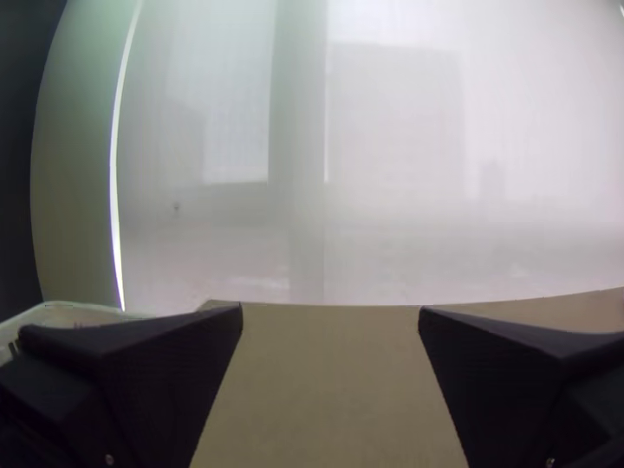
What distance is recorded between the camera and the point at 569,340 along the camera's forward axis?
4.5 cm

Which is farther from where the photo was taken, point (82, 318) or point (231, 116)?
point (231, 116)

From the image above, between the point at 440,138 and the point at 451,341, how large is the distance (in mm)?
643

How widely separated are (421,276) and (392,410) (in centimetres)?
47.0

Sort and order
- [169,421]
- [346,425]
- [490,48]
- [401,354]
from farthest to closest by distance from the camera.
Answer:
[490,48] → [401,354] → [346,425] → [169,421]

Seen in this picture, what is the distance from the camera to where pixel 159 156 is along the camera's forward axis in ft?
2.224

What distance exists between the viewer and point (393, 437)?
8.08 inches

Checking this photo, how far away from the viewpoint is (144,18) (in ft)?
2.038

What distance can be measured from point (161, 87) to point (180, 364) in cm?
80.5

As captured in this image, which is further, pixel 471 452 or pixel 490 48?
pixel 490 48

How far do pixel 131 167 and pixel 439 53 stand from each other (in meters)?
0.843

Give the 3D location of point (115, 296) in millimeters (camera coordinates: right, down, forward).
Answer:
(-608, 188, 764)

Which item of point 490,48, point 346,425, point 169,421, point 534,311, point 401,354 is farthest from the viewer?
point 490,48

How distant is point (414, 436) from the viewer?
0.203m

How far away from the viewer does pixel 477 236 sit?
25.24 inches

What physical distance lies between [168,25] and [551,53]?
3.609ft

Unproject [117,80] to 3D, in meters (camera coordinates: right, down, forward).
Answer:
(-0.582, -0.454, 0.660)

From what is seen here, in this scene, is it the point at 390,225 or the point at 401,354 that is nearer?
the point at 401,354

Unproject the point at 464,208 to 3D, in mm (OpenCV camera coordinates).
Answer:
(355, -62, 635)

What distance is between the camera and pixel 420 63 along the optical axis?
0.590 metres

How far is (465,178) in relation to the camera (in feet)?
2.049

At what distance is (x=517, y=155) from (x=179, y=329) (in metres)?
0.793

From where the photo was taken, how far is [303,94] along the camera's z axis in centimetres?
62.6
